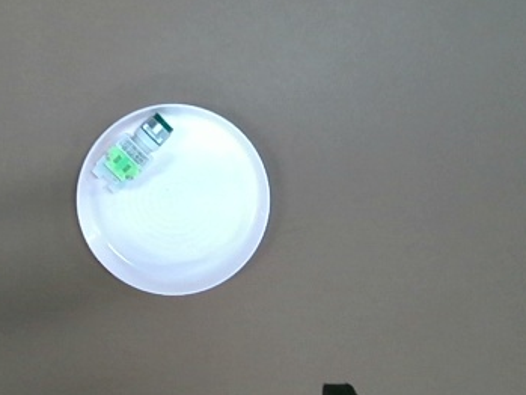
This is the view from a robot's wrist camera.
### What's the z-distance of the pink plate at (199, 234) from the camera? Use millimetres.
575 millimetres

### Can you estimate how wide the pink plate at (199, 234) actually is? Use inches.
7.3 inches

